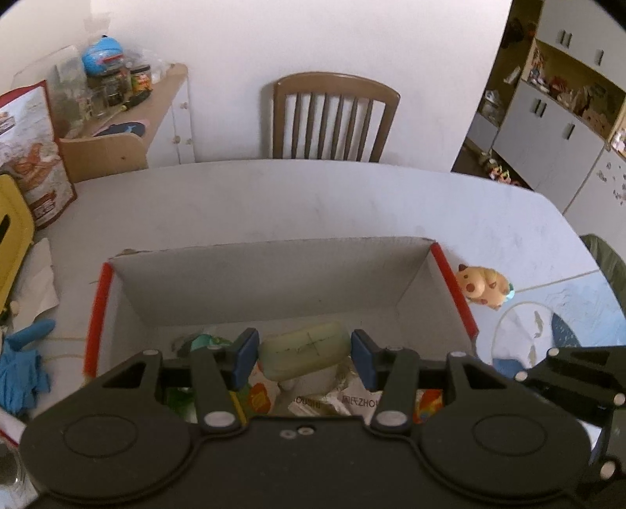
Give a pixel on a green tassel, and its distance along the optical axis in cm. There isn't a green tassel in this view.
How far do you reckon the pig figurine at 483,286 is from point 434,58? No need to be exact. Looks like 108 cm.
Point to a cardboard box. 274,274
At which pixel can you see the pale green pouch, and how far away, in cm? 305,352, 14 cm
